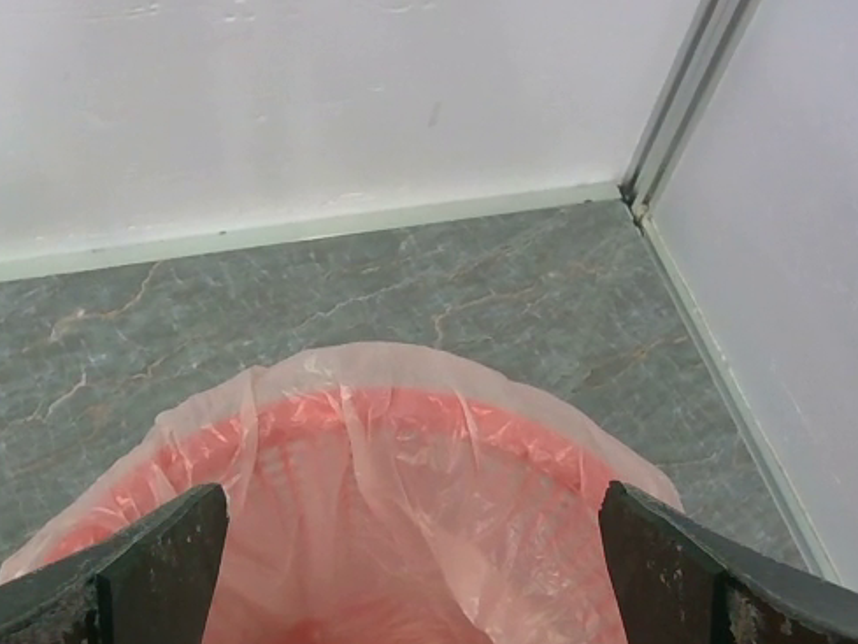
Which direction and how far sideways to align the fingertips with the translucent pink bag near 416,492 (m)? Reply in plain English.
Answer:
It's 0.002 m to the right.
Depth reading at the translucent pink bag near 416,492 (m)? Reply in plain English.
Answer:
Its depth is about 0.268 m.
